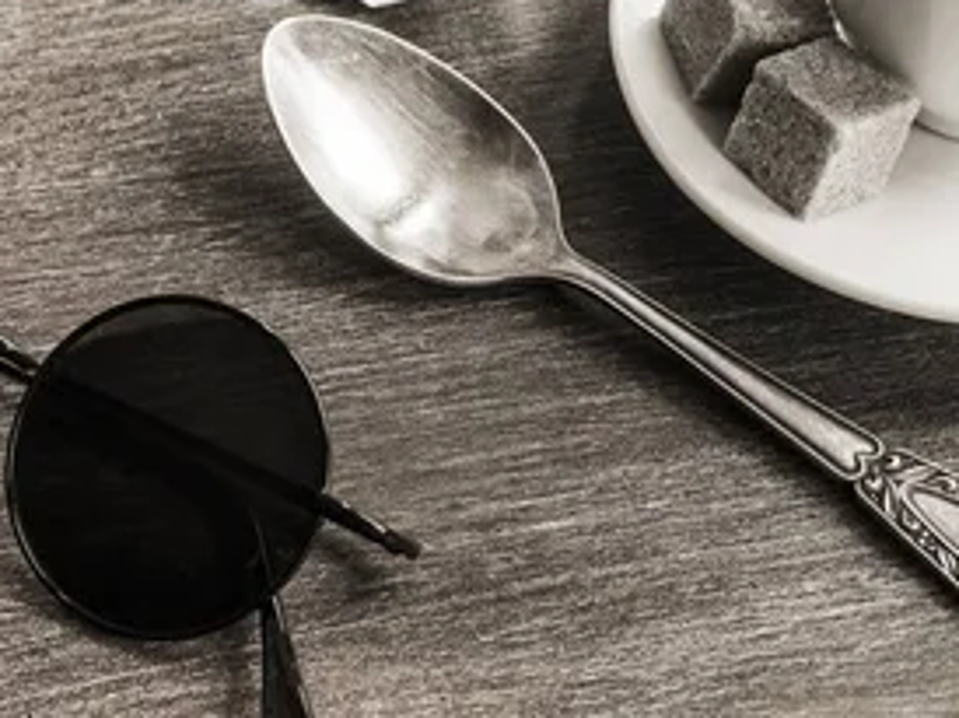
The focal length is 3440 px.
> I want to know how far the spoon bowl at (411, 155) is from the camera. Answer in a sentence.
From where the picture was taken, the spoon bowl at (411, 155) is about 47.5cm away.
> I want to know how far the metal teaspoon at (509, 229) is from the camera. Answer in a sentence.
From where the picture was taken, the metal teaspoon at (509, 229) is about 46.9cm away.
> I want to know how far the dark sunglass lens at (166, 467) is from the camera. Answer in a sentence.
From where the picture was taken, the dark sunglass lens at (166, 467) is about 44.8cm away.
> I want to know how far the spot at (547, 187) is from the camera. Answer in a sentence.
From where the picture was taken, the spot at (547, 187) is about 47.3cm away.
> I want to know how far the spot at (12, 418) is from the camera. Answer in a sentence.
From where the picture was taken, the spot at (12, 418) is about 45.8cm away.
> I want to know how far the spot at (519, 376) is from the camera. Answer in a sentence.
From where the picture was taken, the spot at (519, 376) is about 46.0cm away.
